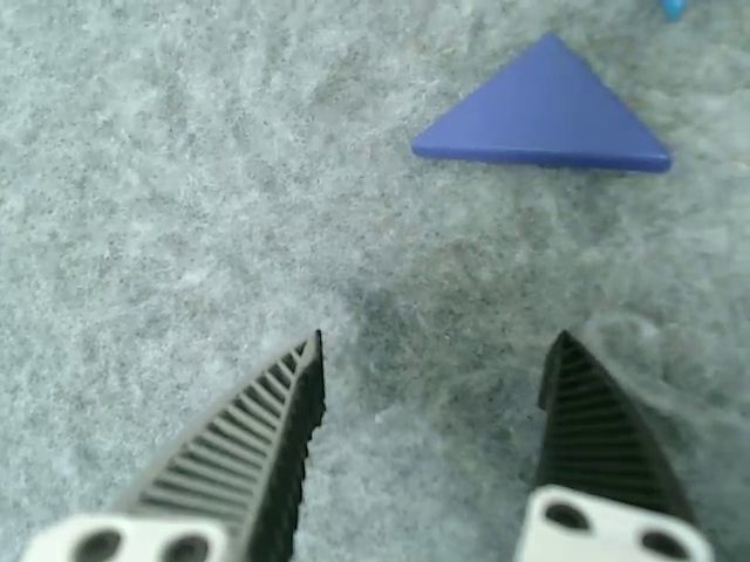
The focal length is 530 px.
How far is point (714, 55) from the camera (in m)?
0.127
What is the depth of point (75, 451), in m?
0.170
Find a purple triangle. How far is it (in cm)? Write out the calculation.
Position in the image: (544, 111)
Edge pixels: (541, 165), (550, 33)
Size in the image = sqrt((550 - 541)**2 + (165 - 33)**2) = 132 px
True size ~ 3.3 cm
Distance = focal length * true size / size in the image = 530 * 3.3 / 132 = 13.2 cm
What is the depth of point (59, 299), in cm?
17.9
